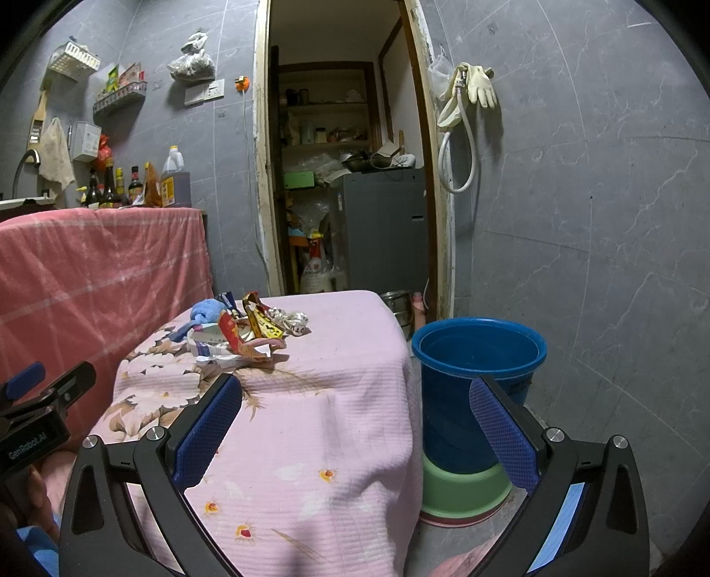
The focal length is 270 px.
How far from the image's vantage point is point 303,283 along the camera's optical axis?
77.56 inches

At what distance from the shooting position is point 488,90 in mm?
650

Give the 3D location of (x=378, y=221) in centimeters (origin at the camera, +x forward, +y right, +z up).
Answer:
(139.8, 13.8, 39.2)

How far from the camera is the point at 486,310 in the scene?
1.04 metres

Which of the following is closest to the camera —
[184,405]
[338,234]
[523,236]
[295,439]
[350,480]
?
[350,480]

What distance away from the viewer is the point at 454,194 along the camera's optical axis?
102.7 cm

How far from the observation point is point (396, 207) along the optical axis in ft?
4.59

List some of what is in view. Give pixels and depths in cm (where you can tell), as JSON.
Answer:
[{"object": "green basin", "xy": [462, 493], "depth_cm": 43.7}, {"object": "blue bucket", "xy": [477, 368]}]

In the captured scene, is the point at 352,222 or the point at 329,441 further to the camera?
the point at 352,222

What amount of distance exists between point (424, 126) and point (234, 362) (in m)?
1.19

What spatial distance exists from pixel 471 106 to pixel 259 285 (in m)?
1.13

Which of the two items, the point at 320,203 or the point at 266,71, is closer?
the point at 266,71

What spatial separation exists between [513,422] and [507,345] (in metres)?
0.56

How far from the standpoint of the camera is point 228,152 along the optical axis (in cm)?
84.3

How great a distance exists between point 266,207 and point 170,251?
44.1 cm

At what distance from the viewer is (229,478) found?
0.17 metres

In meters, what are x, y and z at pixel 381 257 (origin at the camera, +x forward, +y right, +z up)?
(1.451, 0.155, 0.207)

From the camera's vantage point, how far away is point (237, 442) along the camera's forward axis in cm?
20.5
